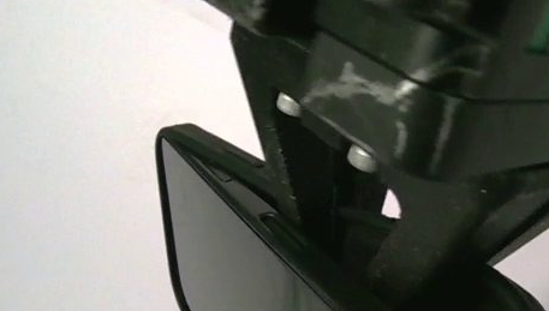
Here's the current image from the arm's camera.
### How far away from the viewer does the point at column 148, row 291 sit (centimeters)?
53.9 cm

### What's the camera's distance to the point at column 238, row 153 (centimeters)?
15.4 cm

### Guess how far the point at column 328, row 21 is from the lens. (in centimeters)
5.6 cm

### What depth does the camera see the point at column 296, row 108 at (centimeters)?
10.0 cm

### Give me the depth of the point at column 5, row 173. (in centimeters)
61.2 cm

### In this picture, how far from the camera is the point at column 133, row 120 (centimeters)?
56.2 cm

